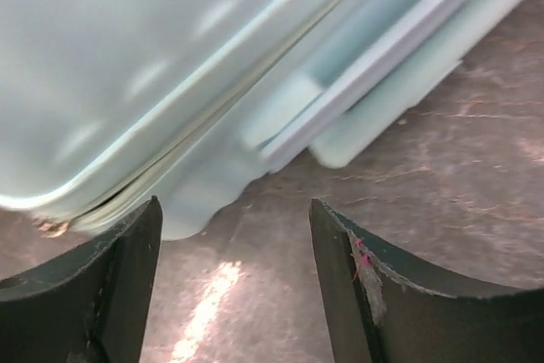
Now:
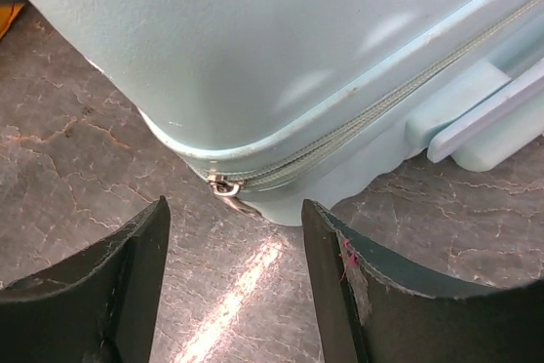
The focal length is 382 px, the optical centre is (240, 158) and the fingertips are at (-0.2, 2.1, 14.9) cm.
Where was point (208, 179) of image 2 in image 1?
[34, 225]
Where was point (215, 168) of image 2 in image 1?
[35, 215]
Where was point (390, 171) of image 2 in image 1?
[260, 176]
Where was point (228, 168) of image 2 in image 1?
[44, 214]
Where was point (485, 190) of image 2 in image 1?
[353, 182]
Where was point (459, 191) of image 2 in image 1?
[332, 185]
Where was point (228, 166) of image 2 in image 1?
[43, 212]
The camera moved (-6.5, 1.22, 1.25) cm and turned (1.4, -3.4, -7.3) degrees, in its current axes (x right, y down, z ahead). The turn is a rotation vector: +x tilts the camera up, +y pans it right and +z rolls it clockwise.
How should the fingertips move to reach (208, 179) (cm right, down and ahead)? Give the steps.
In image 1: (34, 225)
Lens distortion: small
Corrected for the turn = (34, 225) rotated by (-1.4, 3.4, 7.3) degrees = (54, 208)
Parallax in x = 54 − 208 = -154 px
Pixels from centre = 54 − 240 = -186 px
Depth = (focal length × move right − pixels from centre × move ahead) / parallax = (382 × (-6.5) − (-186) × 1.25) / (-154) = (-2483 − (-232.5)) / (-154) = -2250.5 / (-154) = 14.6 cm
Right of the camera = (x − centre x) × depth / focal length = (208 − 240) × 14.6 / 382 = -1.2 cm
Down from the camera = (y − centre y) × depth / focal length = (179 − 158) × 14.6 / 382 = 0.8 cm
Offset = (right, down, depth) − fingertips = (-1.2, 0.8, 14.6) − (-0.2, 2.1, 14.9) = (-1.0, -1.3, -0.3) cm
Is that point where the fingertips would close? maybe
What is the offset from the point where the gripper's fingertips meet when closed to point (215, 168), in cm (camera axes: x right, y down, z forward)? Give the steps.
In image 1: (35, 215)
Lens distortion: small
Corrected for the turn = (35, 215) rotated by (-1.4, 3.4, 7.3) degrees = (57, 198)
Parallax in x = 57 − 215 = -158 px
Pixels from centre = 57 − 240 = -183 px
Depth = (focal length × move right − pixels from centre × move ahead) / parallax = (382 × (-6.5) − (-183) × 1.25) / (-158) = (-2483 − (-228.75)) / (-158) = -2254.25 / (-158) = 14.3 cm
Right of the camera = (x − centre x) × depth / focal length = (215 − 240) × 14.3 / 382 = -0.9 cm
Down from the camera = (y − centre y) × depth / focal length = (168 − 158) × 14.3 / 382 = 0.4 cm
Offset = (right, down, depth) − fingertips = (-0.9, 0.4, 14.3) − (-0.2, 2.1, 14.9) = (-0.7, -1.7, -0.6) cm
Is that point where the fingertips would close? maybe
